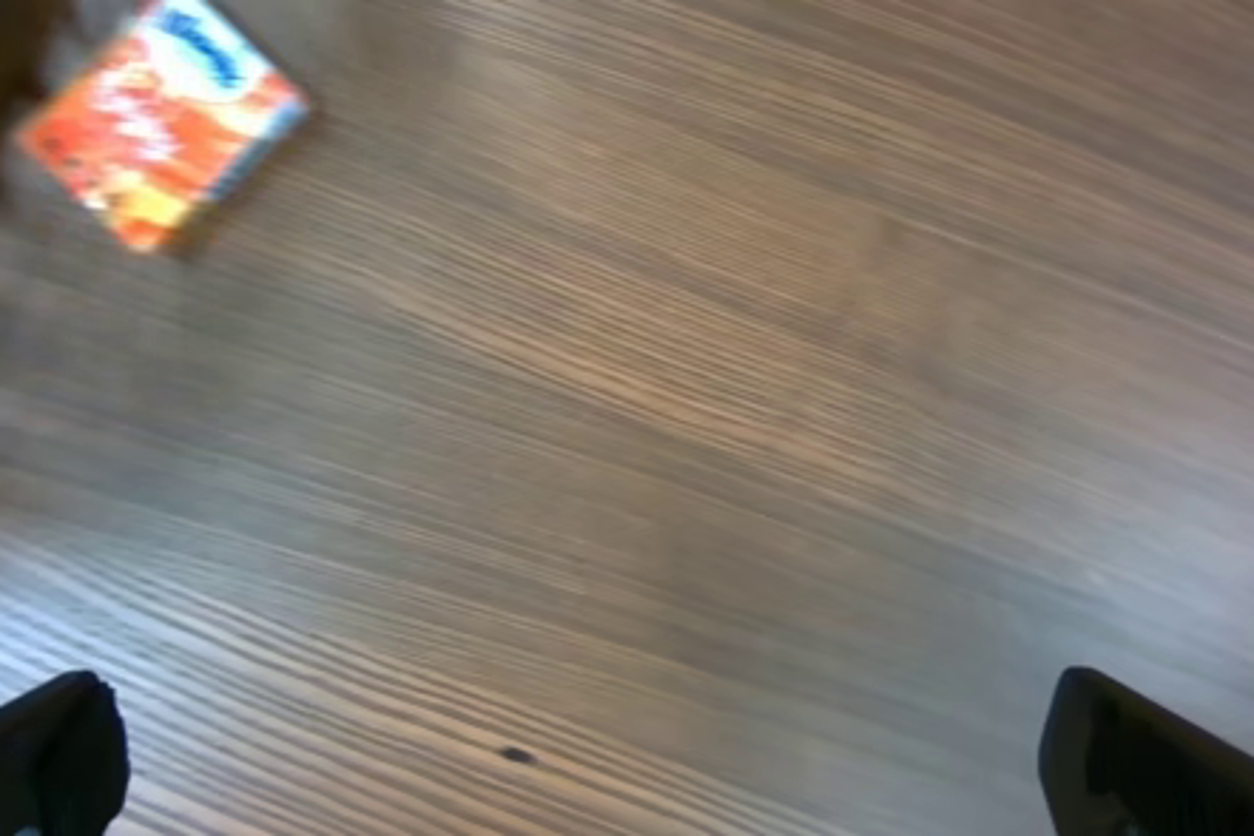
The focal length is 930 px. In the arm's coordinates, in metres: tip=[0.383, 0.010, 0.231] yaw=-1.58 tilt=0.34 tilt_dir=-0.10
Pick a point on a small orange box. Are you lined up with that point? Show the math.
Small orange box: pixel (149, 135)
Going straight down, the gripper lands at: (559, 407)
Gap right in the picture ≈ -0.131 m
Gap up in the picture ≈ 0.090 m
Picture right, in the arm's axes = (cos(yaw), sin(yaw)) = (cos(-1.58), sin(-1.58)) = (-0.009, -1.000)
Picture up, in the arm's axes = (-sin(yaw), cos(yaw)) = (1.000, -0.009)
Move = gap right × picture right + gap up × picture up = -0.131 × (-0.009, -1.000) + 0.090 × (1.000, -0.009) = (0.091, 0.130) m
New position = tip + move = (0.383, 0.010) + (0.091, 0.130) = (0.474, 0.140) m
Distance to move = √(0.091² + 0.130²) = 0.159 m
Lined up (within 0.02 m)? 0.159 ≥ 0.02, so no
